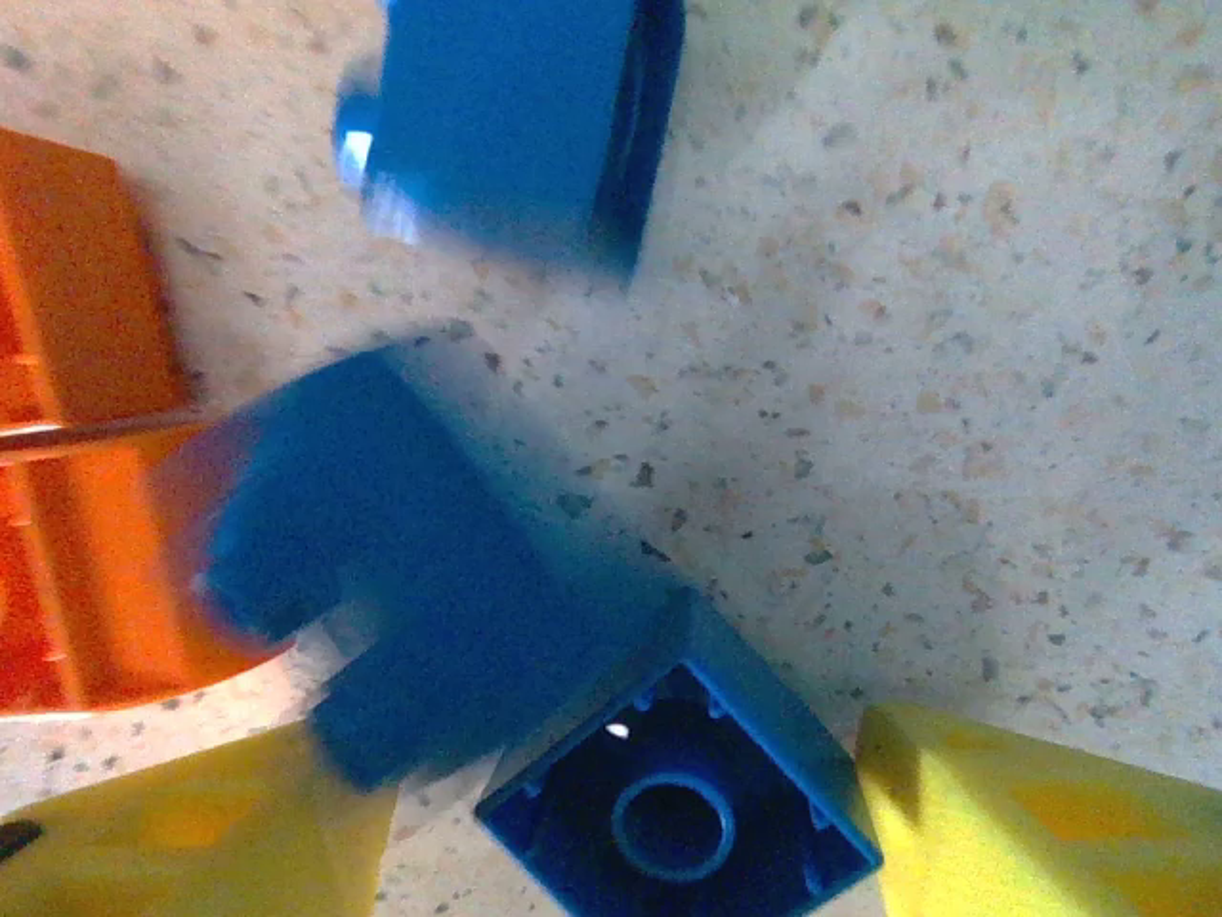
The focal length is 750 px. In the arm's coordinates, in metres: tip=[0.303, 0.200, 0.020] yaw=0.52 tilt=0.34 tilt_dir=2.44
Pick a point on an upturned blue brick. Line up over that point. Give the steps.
Upturned blue brick: at (678, 803)
Going straight down, the gripper lands at: (624, 743)
Offset right in the image ~ 0.007 m
Offset up in the image ~ -0.005 m
Image right, in the arm's axes = (cos(yaw), sin(yaw)) = (cos(0.52), sin(0.52)) = (0.868, 0.497)
Image up, in the arm's axes = (-sin(yaw), cos(yaw)) = (-0.497, 0.868)
Move = offset right * image right + offset up * image up = 0.007 * (0.868, 0.497) + (-0.005) * (-0.497, 0.868) = (0.009, -0.001) m
New position = tip + move = (0.303, 0.200) + (0.009, -0.001) = (0.312, 0.199) m
Distance to move = sqrt(0.009**2 + (-0.001)**2) = 0.009 m
Lined up already (within 0.02 m)? 0.009 < 0.02, so yes
